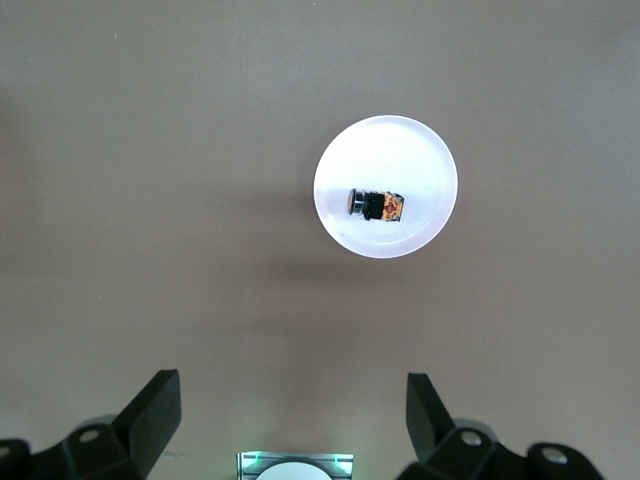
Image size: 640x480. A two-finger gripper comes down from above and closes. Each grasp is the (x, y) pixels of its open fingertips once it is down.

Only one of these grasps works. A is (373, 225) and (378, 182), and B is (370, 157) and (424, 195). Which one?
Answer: A

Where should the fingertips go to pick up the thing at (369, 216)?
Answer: [[372, 224], [378, 183]]

